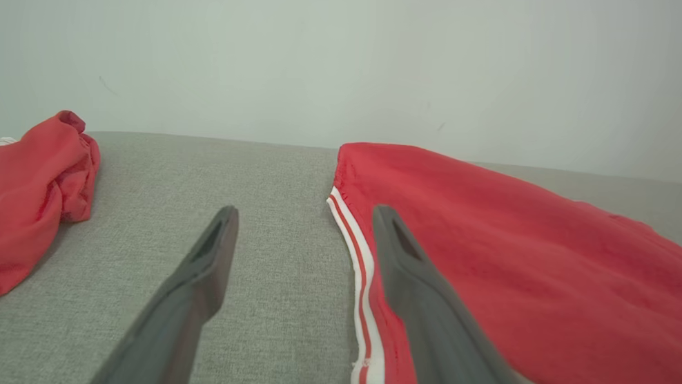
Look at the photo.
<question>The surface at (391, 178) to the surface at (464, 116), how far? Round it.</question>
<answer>0.41 metres or so.</answer>
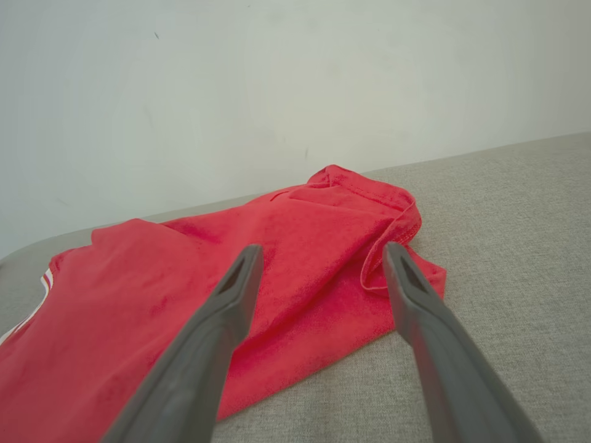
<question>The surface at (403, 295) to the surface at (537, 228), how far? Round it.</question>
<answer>0.21 metres or so.</answer>
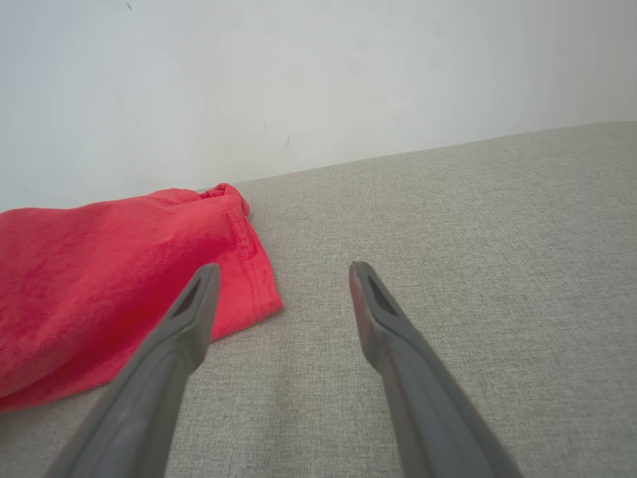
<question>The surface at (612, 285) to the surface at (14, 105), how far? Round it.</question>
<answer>0.88 metres or so.</answer>
